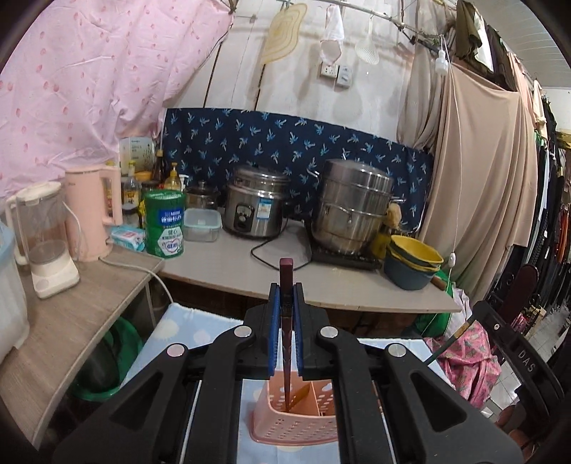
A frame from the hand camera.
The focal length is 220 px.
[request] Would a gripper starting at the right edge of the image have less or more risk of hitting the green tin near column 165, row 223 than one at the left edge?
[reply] less
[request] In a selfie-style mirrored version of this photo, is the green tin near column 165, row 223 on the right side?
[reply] yes
